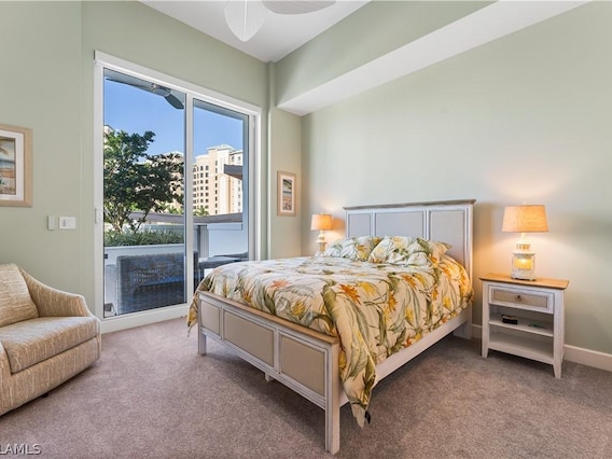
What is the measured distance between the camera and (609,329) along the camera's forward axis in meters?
2.38

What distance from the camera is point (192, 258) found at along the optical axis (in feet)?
12.9

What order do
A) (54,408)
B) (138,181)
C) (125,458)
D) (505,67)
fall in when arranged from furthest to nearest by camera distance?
(138,181) > (505,67) > (54,408) > (125,458)

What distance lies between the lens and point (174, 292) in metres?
3.87

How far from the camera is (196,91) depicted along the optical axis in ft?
12.7

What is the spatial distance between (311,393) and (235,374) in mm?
908

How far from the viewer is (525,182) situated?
2768mm

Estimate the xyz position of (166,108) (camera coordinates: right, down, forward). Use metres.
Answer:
(-1.76, -1.53, 3.79)

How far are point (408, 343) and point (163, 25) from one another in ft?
14.1

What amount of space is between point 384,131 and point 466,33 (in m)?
1.30

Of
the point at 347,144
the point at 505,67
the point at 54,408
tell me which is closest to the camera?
the point at 54,408

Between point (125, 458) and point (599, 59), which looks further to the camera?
point (599, 59)

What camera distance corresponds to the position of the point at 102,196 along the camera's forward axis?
10.6 feet

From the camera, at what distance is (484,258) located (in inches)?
119

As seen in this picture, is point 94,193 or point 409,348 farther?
point 94,193

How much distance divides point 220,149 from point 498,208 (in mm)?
3588

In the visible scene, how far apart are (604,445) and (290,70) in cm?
483

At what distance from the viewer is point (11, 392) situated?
179 cm

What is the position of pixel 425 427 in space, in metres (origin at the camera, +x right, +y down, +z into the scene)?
(0.69, 1.14, 1.71)

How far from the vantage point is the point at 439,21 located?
2764mm

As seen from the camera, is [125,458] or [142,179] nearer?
[125,458]

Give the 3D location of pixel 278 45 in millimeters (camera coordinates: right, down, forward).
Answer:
(-384, -2579, 4193)

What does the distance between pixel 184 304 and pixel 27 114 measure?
8.23 ft
